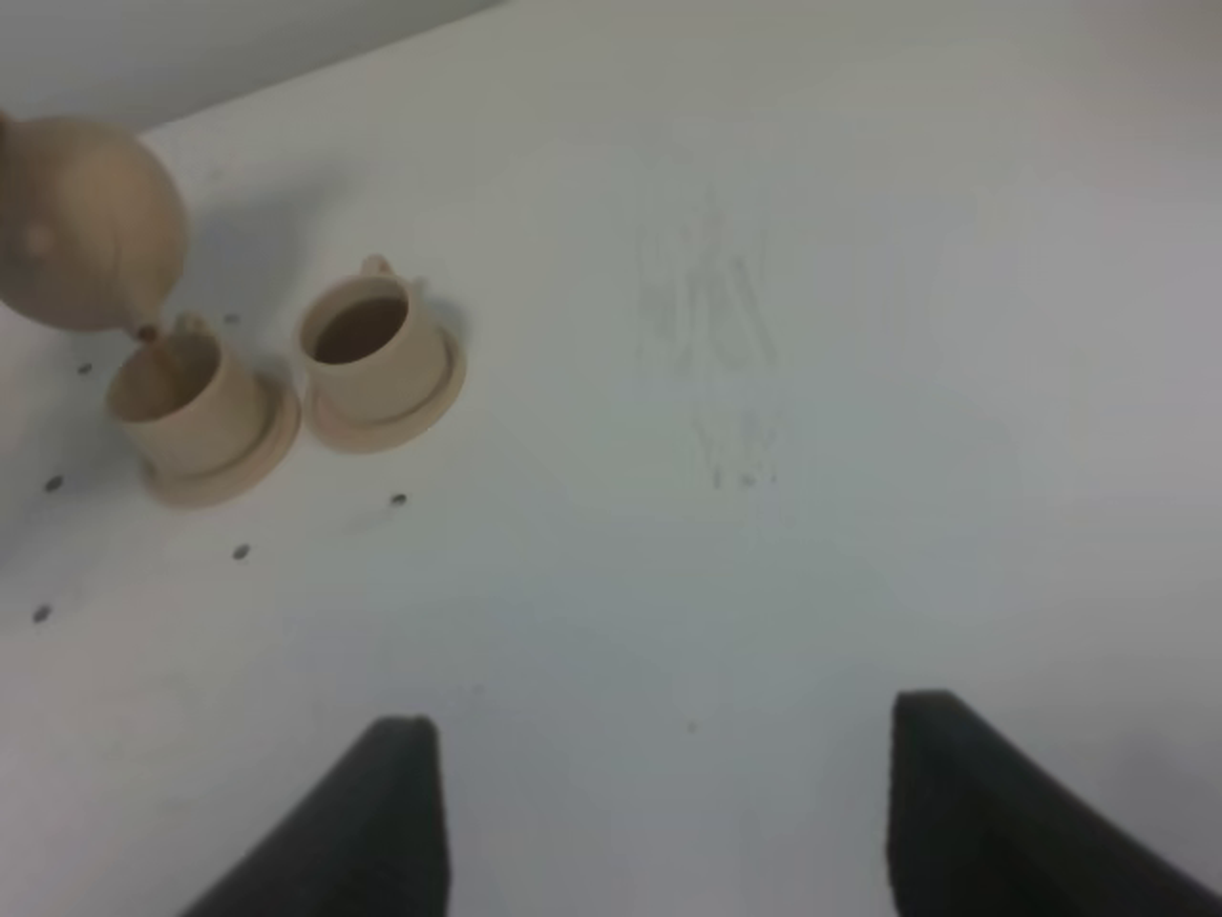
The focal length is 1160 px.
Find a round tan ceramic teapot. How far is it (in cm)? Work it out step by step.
Pixel: (90, 205)
Endpoints: (93, 123), (93, 329)
Span in the image = 329 - 123 = 206 px
Physical span: about 8.0 cm
Depth = focal length * physical span / span in the image = 1160 * 8.0 / 206 = 45.0 cm
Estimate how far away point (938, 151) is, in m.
0.597
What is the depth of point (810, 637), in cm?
44.0
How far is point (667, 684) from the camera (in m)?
0.441
